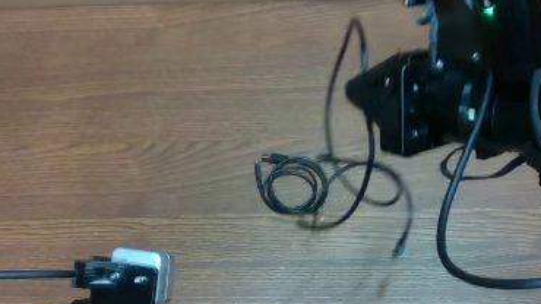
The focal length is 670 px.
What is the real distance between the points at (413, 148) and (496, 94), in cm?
7.3
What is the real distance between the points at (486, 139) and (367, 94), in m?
0.138
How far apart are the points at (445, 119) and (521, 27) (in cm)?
9.9
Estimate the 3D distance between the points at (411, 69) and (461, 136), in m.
0.058
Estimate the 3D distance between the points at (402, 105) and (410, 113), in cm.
1.0
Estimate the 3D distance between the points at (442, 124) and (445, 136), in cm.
1.3
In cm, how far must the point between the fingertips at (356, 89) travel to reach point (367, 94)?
1.3
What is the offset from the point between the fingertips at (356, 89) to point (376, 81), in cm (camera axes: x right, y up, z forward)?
1.4, -0.2, -4.0
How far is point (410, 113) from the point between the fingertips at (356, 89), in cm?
10.7
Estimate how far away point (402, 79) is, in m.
0.455
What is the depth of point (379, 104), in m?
0.544
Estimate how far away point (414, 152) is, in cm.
48.1
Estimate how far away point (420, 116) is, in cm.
47.6
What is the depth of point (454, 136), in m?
0.473
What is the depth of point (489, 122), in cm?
44.2
